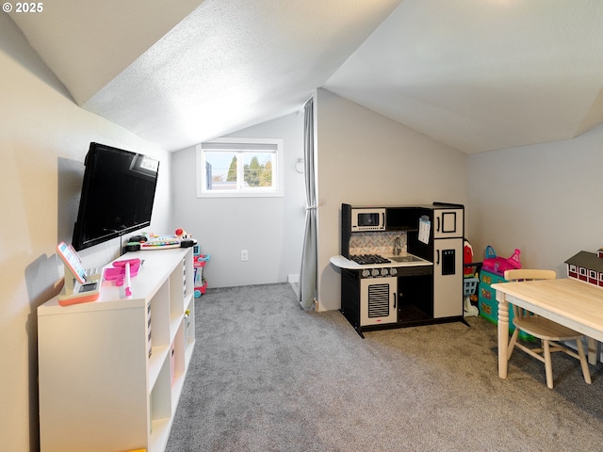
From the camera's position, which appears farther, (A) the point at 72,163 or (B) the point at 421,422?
(B) the point at 421,422

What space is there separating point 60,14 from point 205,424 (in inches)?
80.1

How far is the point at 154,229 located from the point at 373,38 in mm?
2583

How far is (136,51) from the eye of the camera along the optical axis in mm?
1205

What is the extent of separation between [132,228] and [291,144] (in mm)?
2810

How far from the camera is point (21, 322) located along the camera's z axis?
3.70 ft

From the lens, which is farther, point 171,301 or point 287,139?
point 287,139

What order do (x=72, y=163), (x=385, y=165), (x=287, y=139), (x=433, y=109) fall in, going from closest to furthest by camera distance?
(x=72, y=163) → (x=433, y=109) → (x=385, y=165) → (x=287, y=139)

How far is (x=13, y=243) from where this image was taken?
1.08m

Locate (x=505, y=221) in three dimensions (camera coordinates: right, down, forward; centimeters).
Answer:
(214, -4, 325)

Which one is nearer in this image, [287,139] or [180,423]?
[180,423]

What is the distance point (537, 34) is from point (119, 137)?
259 centimetres

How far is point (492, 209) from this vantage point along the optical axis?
3414 mm

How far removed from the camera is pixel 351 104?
3436 millimetres

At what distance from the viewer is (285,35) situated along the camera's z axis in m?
1.67

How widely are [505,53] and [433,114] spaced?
1119mm

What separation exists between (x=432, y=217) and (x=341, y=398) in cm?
193

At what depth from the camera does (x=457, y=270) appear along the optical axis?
3.17 meters

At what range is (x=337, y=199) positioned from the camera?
3.45m

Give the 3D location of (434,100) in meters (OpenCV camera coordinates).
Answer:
(1.19, -1.12, 2.75)

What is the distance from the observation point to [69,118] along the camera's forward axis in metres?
1.44

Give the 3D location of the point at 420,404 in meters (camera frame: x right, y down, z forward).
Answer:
(0.76, 1.13, 1.96)

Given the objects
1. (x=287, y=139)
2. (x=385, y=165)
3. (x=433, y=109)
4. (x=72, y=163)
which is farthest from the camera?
(x=287, y=139)
